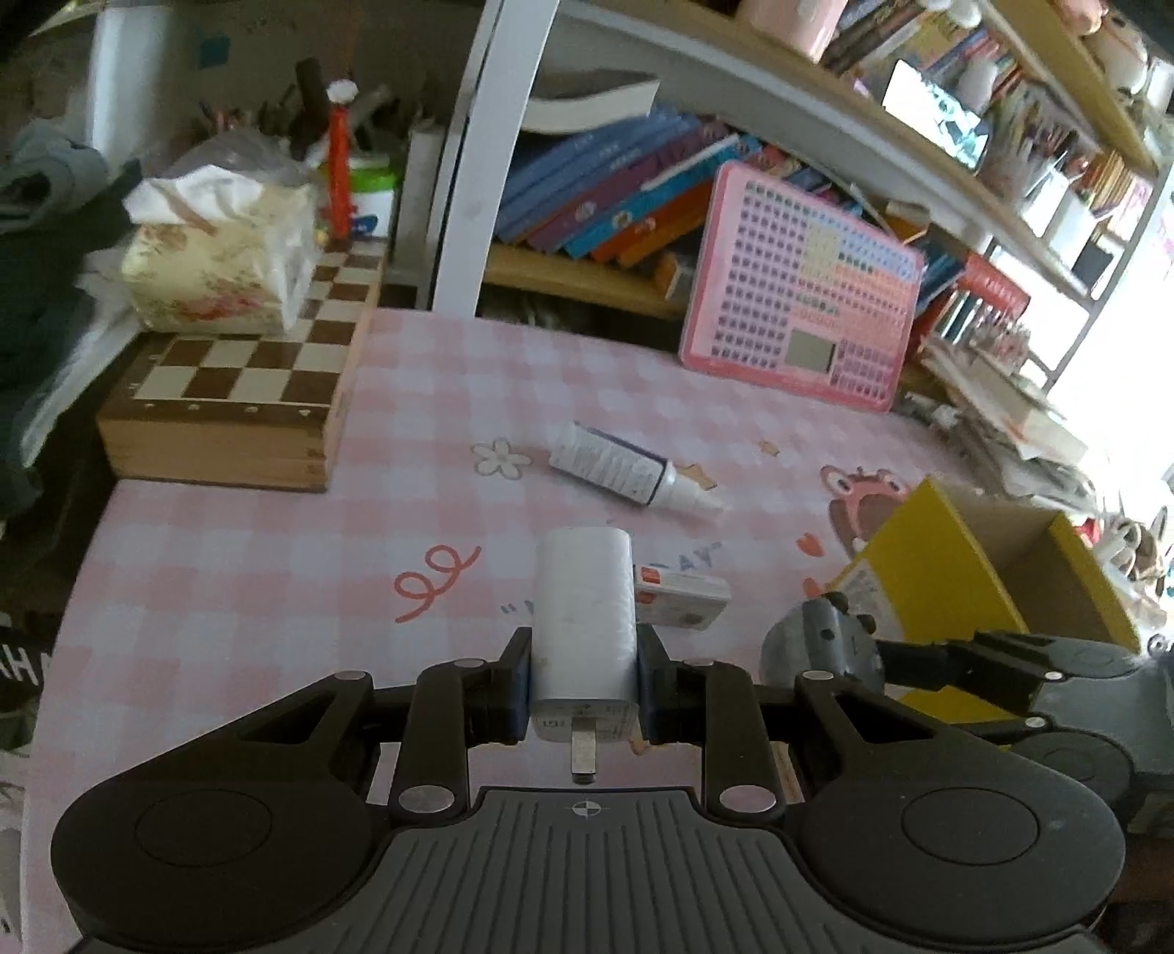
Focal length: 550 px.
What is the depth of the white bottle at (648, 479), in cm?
35.2
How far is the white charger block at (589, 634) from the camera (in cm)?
12.9
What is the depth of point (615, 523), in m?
0.34
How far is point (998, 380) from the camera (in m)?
0.59
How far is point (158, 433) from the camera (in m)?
0.23
